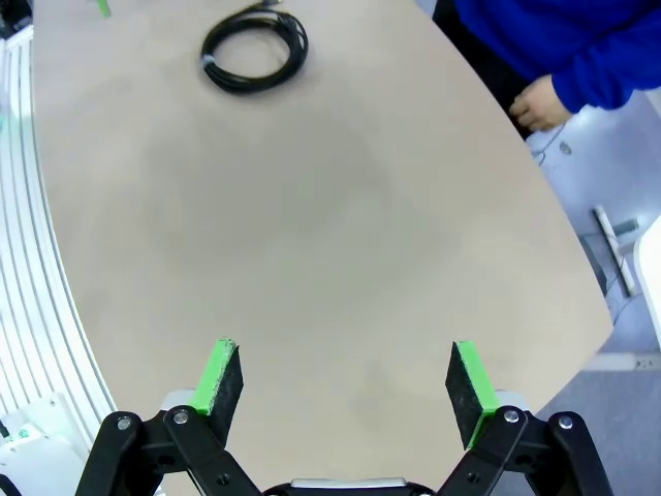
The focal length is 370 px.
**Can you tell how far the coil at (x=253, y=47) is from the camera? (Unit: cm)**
43.9 cm

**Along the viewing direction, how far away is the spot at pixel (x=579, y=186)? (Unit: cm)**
158.6 cm

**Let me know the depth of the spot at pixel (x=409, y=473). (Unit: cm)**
35.0 cm

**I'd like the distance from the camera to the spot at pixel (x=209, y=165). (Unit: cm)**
39.3 cm

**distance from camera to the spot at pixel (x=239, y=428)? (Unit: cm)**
33.7 cm

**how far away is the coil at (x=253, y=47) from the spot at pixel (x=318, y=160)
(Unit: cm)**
19.2 cm

